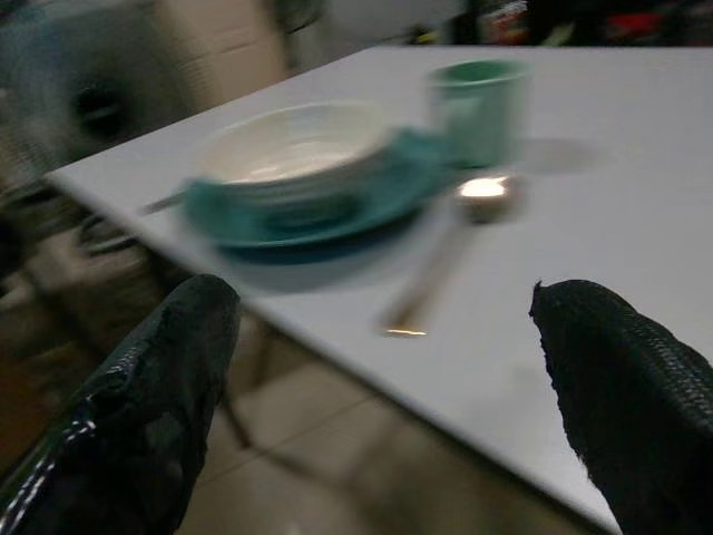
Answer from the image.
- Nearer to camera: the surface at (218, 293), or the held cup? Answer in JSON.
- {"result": null}
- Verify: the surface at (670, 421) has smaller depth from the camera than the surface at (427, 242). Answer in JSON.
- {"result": true}
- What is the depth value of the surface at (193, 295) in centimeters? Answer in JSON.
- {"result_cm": 8.2}
